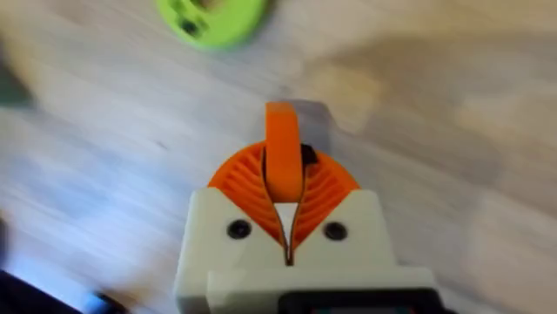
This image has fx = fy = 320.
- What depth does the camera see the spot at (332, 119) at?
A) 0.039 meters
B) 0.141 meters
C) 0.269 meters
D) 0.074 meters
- C
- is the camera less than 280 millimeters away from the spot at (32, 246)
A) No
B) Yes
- A
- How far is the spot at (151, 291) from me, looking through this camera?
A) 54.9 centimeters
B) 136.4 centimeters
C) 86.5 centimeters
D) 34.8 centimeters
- D
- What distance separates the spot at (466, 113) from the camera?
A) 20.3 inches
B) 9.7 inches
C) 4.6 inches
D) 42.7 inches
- B
